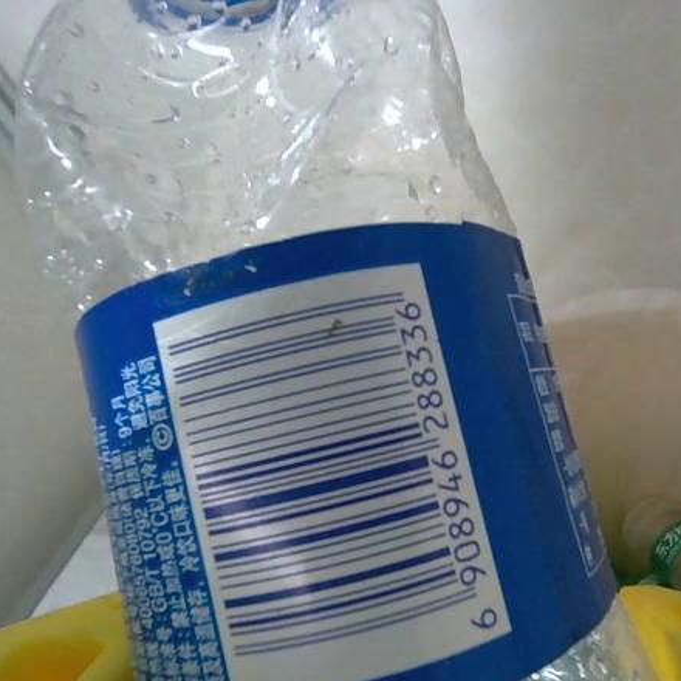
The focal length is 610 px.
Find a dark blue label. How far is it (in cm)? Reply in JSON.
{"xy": [358, 542], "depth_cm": 5.6}
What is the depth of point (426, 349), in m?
0.062
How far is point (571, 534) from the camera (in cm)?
6.8
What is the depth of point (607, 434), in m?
0.351
